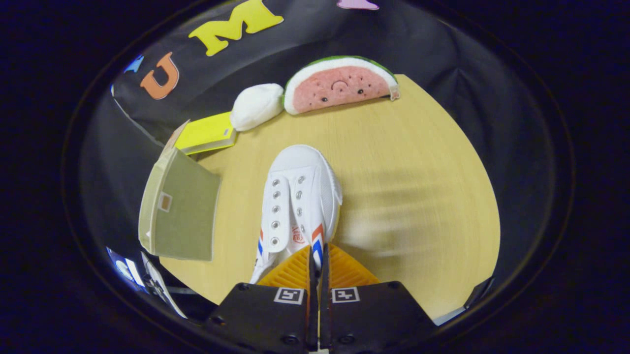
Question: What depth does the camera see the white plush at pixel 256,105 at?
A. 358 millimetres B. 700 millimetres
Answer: A. 358 millimetres

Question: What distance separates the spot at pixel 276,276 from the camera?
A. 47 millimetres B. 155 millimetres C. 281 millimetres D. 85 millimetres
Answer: D. 85 millimetres

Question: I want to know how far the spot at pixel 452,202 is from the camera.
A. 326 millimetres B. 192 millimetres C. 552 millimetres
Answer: B. 192 millimetres

